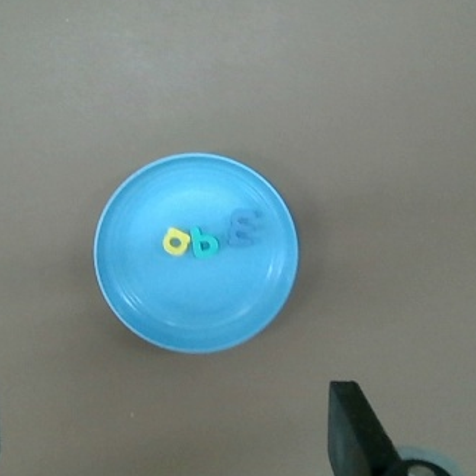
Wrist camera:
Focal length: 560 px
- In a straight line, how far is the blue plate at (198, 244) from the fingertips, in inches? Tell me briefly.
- From the fingertips, the distance to the blue plate at (198, 244) comes to 16 in.
